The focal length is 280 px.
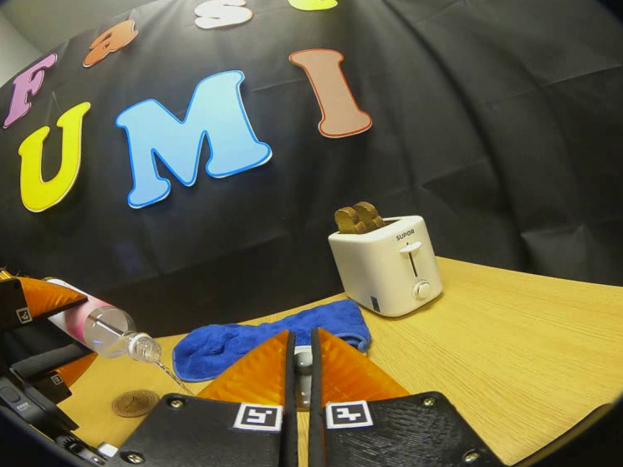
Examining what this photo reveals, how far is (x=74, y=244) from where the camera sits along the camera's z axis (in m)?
0.470

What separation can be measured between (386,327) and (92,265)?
2.135ft

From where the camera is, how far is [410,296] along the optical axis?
0.370 meters

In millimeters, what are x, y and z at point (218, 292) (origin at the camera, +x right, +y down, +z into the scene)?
(-203, 151, 555)

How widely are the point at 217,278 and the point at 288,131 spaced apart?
412 mm

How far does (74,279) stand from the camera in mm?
472

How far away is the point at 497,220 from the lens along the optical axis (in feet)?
1.762

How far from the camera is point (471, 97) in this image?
18.91 inches

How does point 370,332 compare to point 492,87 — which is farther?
point 492,87

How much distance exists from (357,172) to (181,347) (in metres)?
0.563

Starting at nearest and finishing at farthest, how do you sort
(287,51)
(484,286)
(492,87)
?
1. (484,286)
2. (492,87)
3. (287,51)

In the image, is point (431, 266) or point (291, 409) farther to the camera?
point (431, 266)

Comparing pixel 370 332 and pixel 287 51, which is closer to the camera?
pixel 370 332

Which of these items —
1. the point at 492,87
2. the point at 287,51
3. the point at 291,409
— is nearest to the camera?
the point at 291,409

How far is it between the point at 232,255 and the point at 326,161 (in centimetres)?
32.3

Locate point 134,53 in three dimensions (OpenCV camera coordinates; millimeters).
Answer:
(-552, -632, 510)

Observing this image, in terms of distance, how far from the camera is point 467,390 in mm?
172

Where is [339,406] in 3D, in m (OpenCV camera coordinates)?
(0.009, 0.063, 0.068)

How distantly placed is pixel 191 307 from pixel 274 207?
322 millimetres

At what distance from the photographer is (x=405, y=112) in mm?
636

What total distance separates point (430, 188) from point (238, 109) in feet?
1.734

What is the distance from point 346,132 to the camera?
2.029 feet

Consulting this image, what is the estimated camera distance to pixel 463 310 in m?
0.325
